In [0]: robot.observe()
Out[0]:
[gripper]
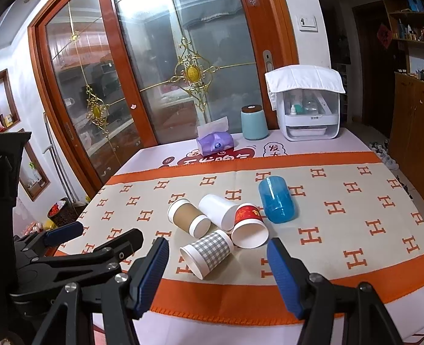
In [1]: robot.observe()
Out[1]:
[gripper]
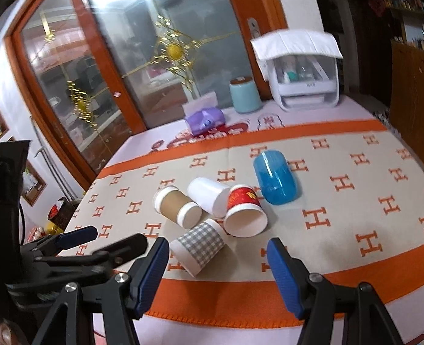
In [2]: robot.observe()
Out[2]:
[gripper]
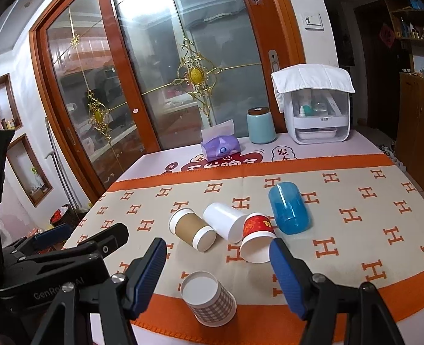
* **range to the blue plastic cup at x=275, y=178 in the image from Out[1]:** 12.7 inches
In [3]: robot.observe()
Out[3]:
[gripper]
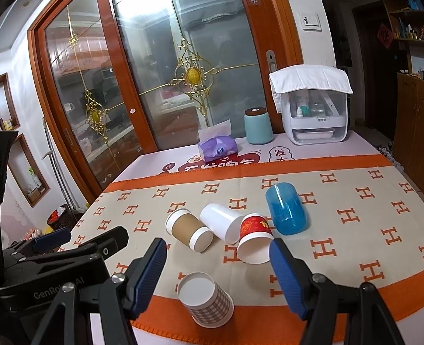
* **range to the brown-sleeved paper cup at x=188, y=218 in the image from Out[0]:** 15.4 inches
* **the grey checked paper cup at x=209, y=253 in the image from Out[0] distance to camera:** 11.8 inches
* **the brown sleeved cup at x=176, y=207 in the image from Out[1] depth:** 13.6 inches
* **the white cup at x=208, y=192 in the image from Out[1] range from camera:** 13.7 inches
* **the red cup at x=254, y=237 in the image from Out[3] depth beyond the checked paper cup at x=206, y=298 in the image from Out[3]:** 3.4 inches
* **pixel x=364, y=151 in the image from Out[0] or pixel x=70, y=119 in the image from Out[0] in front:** pixel x=364, y=151 in the image from Out[0]
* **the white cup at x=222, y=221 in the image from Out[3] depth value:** 13.6 inches
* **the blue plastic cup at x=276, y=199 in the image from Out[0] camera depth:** 14.7 inches
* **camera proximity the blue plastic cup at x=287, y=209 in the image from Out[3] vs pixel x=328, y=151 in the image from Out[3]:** the blue plastic cup at x=287, y=209 in the image from Out[3]
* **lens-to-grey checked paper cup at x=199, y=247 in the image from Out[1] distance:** 10.3 inches
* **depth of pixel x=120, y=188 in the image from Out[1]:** 22.7 inches
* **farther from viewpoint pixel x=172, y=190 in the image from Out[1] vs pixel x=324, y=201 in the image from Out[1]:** pixel x=172, y=190 in the image from Out[1]
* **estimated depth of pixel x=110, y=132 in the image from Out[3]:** 40.9 inches
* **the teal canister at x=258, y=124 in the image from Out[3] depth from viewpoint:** 27.1 inches
